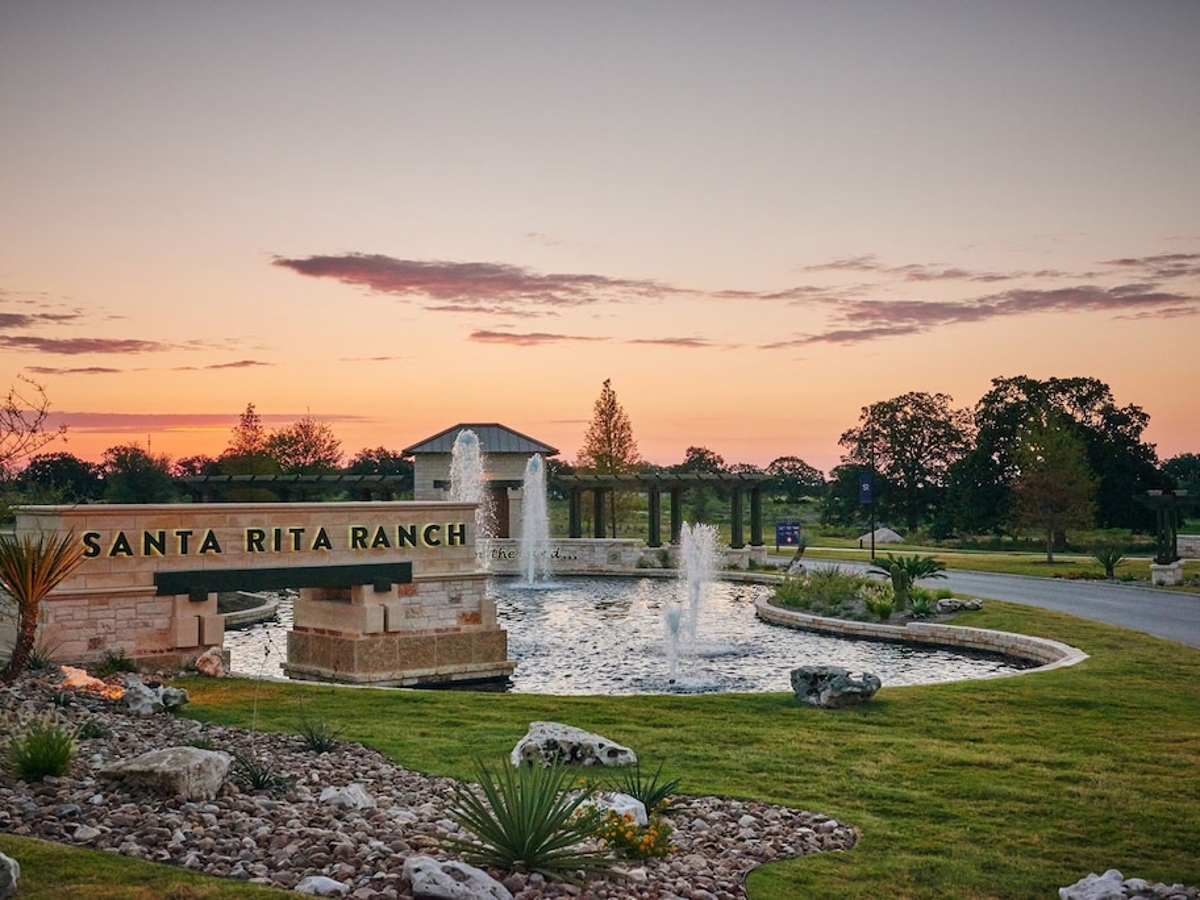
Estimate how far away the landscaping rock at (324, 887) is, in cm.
790.4
